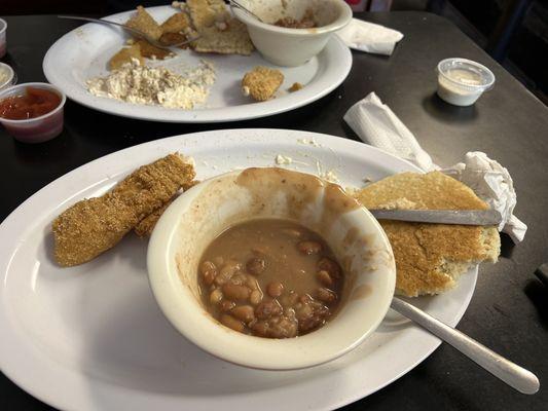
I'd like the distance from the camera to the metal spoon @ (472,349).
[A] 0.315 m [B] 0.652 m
[A]
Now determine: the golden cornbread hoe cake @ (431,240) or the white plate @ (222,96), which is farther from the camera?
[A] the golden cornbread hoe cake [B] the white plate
[B]
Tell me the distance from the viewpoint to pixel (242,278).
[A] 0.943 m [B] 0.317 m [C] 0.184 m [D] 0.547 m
[B]
